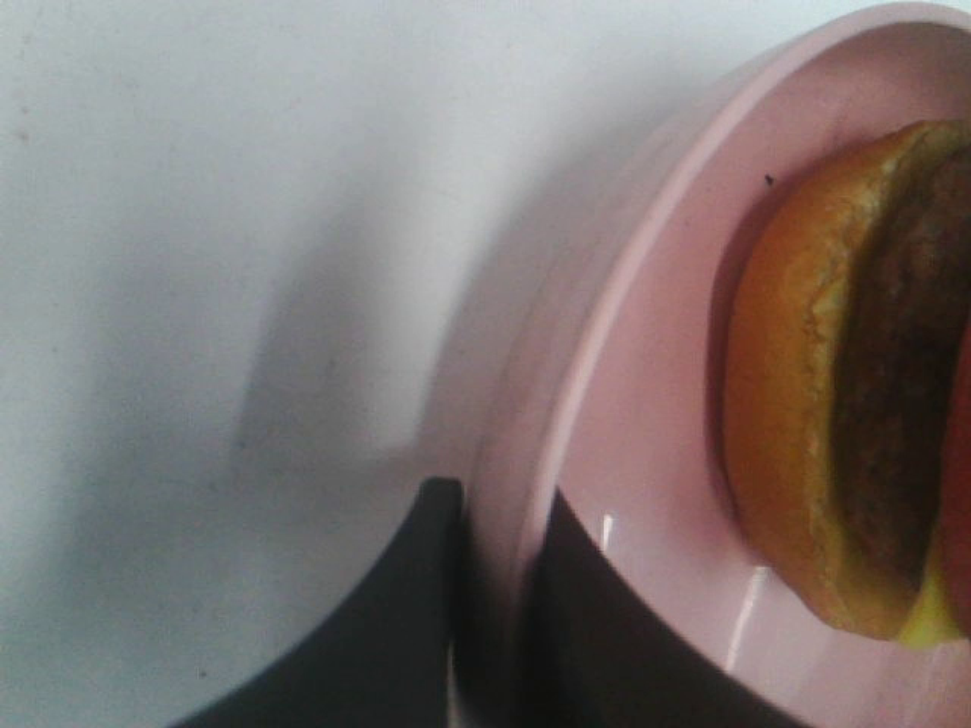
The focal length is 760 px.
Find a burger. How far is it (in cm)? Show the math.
Position in the image: (850, 381)
Edges: (839, 628), (851, 152)
Apparent span = √((851 − 839)² + (628 − 152)²) = 476 px
Real span ≈ 8.0 cm
Depth = focal length × real span ÷ apparent span = 760 × 8.0 ÷ 476 = 12.8 cm
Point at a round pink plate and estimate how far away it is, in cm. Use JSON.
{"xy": [607, 381], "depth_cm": 12.5}
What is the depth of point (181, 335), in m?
0.113
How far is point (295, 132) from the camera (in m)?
0.125
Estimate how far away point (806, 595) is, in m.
0.126
